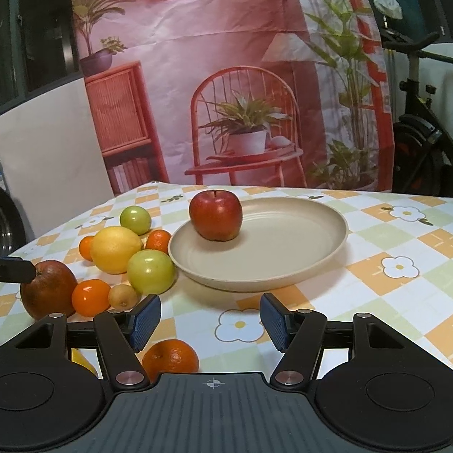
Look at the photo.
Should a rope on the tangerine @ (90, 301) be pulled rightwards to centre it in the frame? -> yes
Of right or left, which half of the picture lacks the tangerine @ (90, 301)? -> right
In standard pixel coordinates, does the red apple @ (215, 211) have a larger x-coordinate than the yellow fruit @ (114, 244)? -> yes
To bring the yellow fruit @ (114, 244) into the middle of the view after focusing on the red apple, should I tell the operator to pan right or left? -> left
